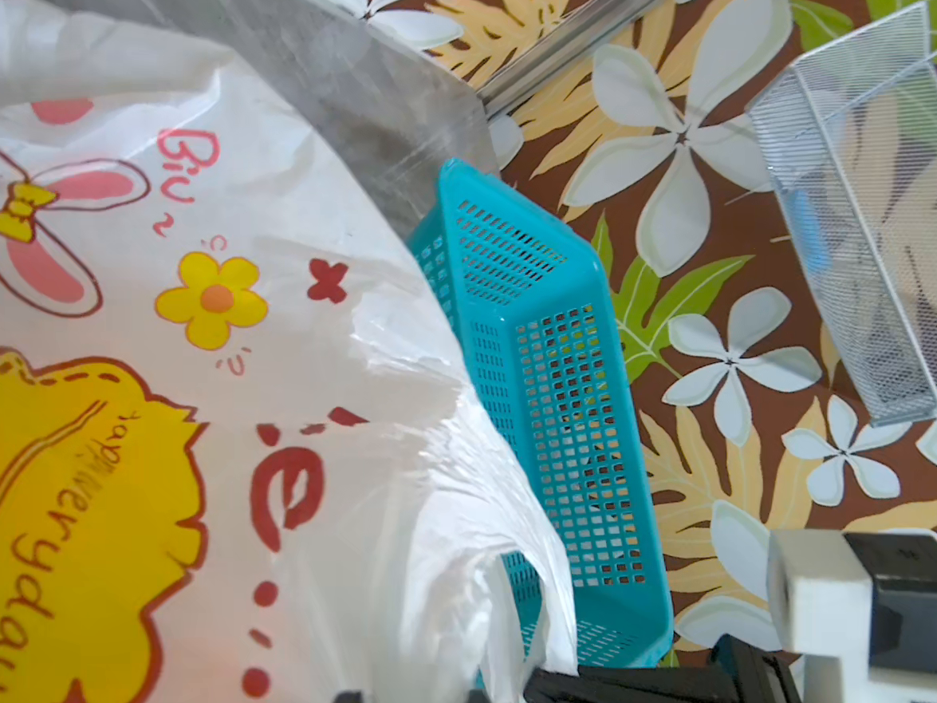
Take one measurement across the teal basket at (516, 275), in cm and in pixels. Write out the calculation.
Actual size ≈ 39.2 cm
Edges: (469, 166), (667, 650)
Size in pixels = √((667 - 469)² + (650 - 166)²) = 523 px
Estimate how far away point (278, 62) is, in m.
0.406
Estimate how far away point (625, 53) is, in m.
0.605
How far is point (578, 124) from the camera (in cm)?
64.9
